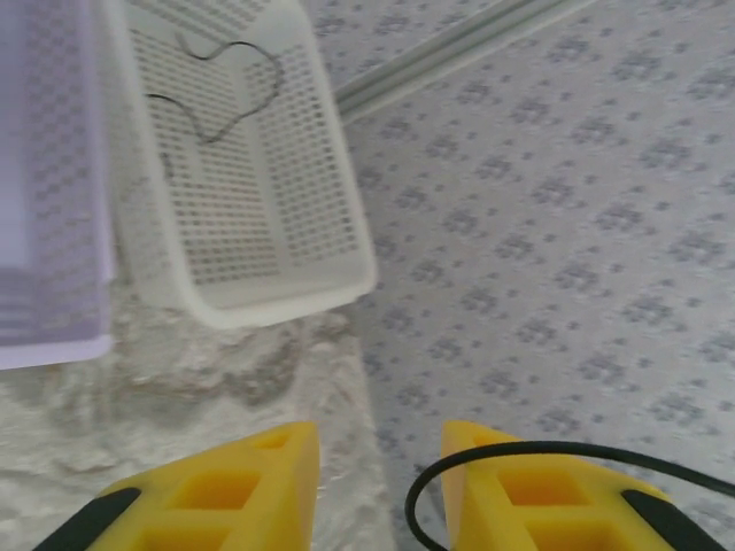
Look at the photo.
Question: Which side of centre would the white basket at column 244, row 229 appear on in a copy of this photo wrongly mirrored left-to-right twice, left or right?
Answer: left

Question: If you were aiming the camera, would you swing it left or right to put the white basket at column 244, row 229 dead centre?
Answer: left

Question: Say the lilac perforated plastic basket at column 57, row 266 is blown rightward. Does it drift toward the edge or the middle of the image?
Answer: the middle

